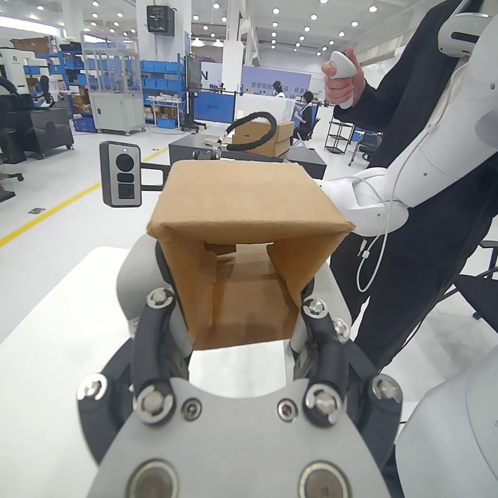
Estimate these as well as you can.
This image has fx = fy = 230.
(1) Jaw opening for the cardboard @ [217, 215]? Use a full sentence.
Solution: The physical width of the cardboard @ [217, 215] comes out to 0.068 m.
